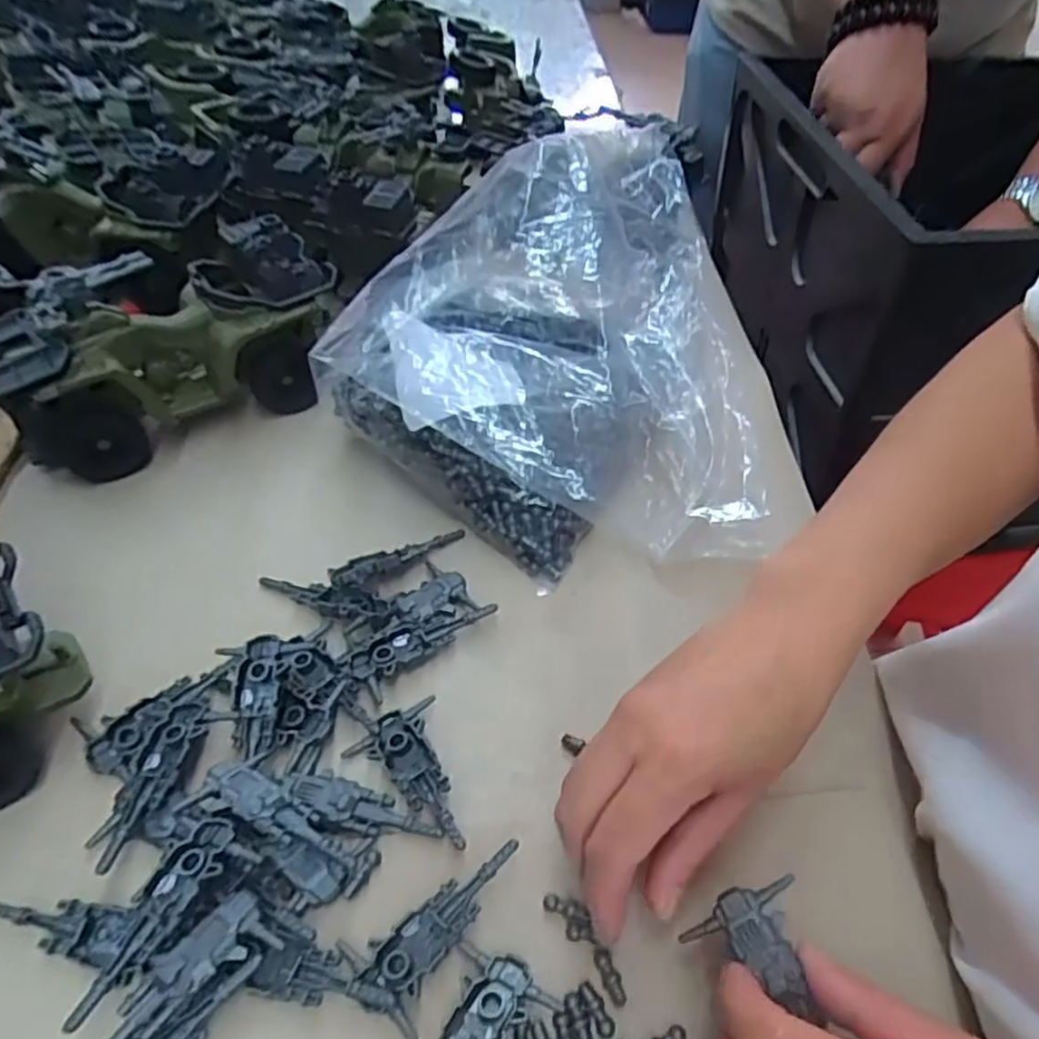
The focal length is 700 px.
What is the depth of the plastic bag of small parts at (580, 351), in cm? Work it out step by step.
Edges: (570, 122), (726, 558)
Actual size ≈ 27.1 cm
Apparent size = √((726 − 570)² + (558 − 122)²) = 463 px
Distance from the camera = focal length × actual size / apparent size = 700 × 27.1 / 463 = 41.0 cm
